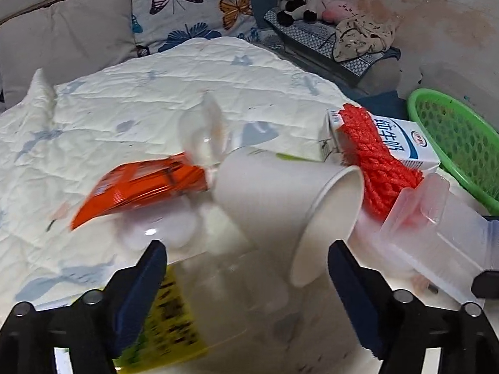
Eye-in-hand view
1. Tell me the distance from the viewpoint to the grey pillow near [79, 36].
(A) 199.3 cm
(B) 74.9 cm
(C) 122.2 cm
B
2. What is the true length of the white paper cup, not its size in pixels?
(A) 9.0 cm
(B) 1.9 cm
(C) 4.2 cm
A
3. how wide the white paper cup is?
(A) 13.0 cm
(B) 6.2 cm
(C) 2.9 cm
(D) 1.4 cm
B
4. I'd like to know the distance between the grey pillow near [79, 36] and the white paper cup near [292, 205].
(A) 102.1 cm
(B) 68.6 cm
A
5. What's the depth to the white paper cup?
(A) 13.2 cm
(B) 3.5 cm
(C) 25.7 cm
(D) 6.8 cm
A
